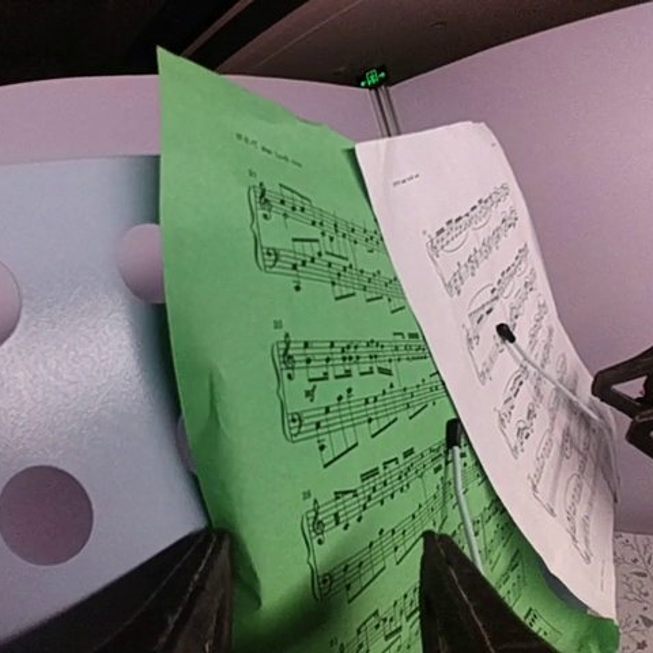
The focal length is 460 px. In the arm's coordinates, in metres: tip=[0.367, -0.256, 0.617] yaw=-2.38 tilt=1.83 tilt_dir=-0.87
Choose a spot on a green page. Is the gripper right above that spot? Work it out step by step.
Green page: at (301, 408)
Spot straight below the gripper: (353, 640)
Offset right in the image: about 0.002 m
Offset up in the image: about 0.022 m
Image right, in the arm's axes = (cos(yaw), sin(yaw)) = (cos(-2.38), sin(-2.38)) = (-0.724, -0.690)
Image up, in the arm's axes = (-sin(yaw), cos(yaw)) = (0.690, -0.724)
Move = offset right * image right + offset up * image up = 0.002 * (-0.724, -0.690) + 0.022 * (0.690, -0.724) = (0.014, -0.017) m
New position = tip + move = (0.367, -0.256) + (0.014, -0.017) = (0.381, -0.273) m
Length of the move = sqrt(0.014^2 + (-0.017)^2) = 0.022 m
Lined up (within 0.02 m)? 0.022 >= 0.02, so no
